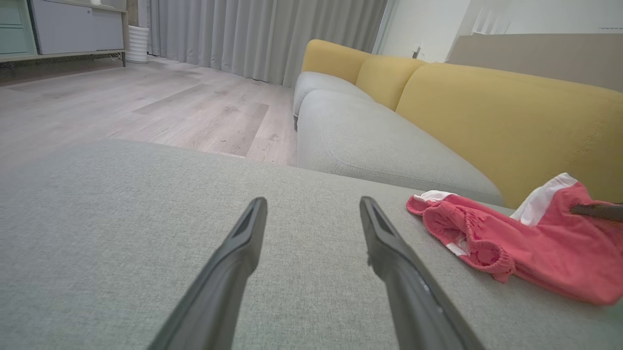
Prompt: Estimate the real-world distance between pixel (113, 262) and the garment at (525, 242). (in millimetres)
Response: 396

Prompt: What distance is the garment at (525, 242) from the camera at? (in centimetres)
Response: 25

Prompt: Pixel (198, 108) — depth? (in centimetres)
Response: 166

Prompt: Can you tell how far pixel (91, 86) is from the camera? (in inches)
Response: 61

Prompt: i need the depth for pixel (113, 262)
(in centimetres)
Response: 18

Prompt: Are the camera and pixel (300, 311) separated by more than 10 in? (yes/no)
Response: No

